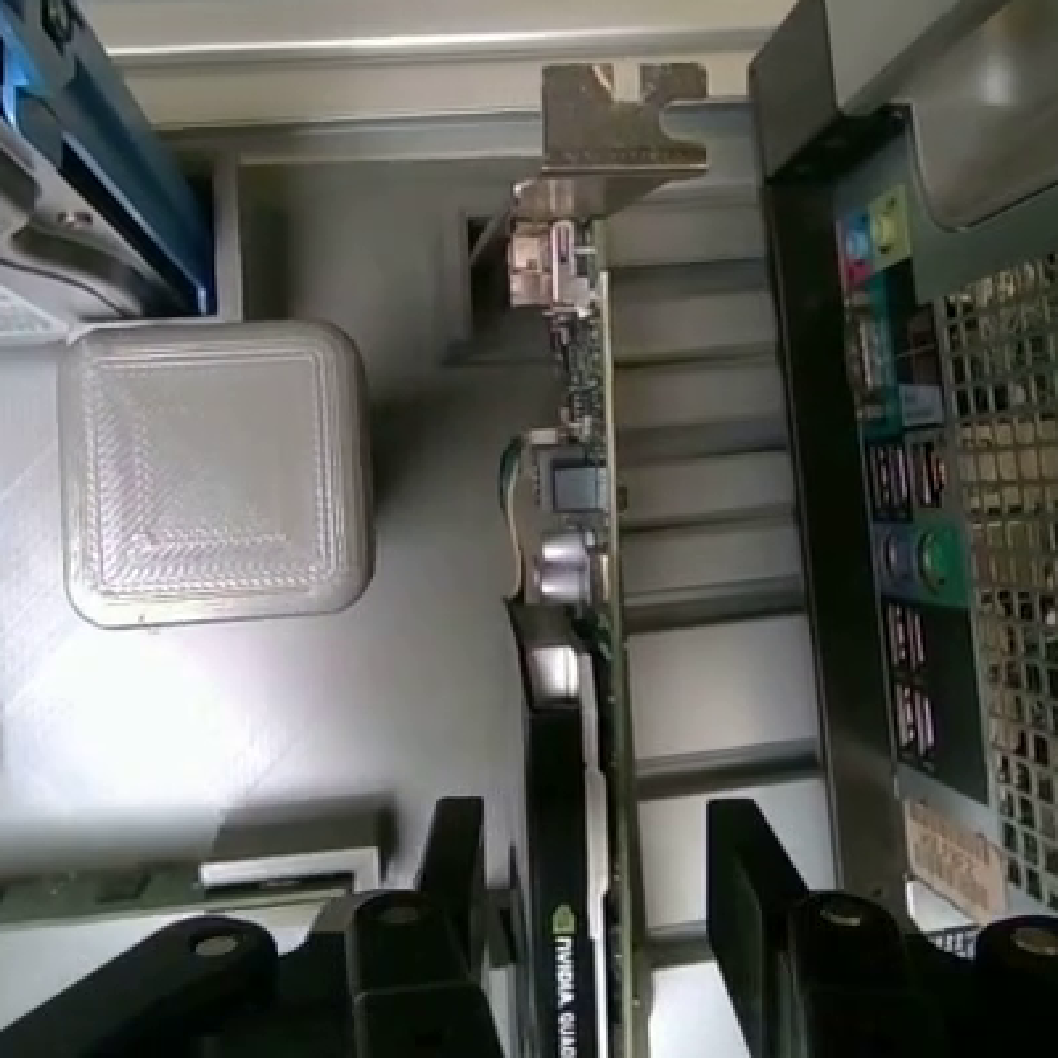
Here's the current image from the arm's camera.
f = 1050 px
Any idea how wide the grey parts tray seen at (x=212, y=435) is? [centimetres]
2.8 cm.
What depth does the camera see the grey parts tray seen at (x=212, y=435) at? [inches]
3.9 in.
